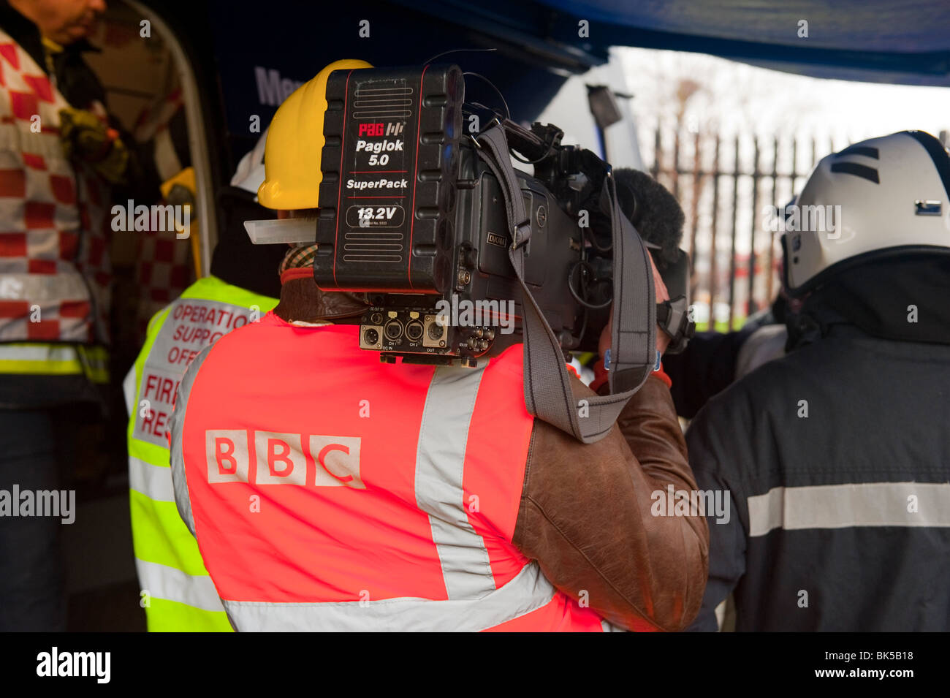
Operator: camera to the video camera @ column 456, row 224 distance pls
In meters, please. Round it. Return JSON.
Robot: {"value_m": 1.03}
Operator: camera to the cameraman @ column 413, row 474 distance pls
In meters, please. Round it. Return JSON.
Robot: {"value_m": 1.13}
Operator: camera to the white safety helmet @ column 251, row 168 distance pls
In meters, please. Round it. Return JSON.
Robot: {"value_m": 1.59}
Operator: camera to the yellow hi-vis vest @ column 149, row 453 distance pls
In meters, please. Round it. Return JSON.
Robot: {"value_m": 1.56}
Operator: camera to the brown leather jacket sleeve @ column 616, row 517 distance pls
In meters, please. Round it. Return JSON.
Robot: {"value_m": 1.13}
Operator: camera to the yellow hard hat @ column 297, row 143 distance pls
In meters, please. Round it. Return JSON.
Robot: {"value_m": 1.17}
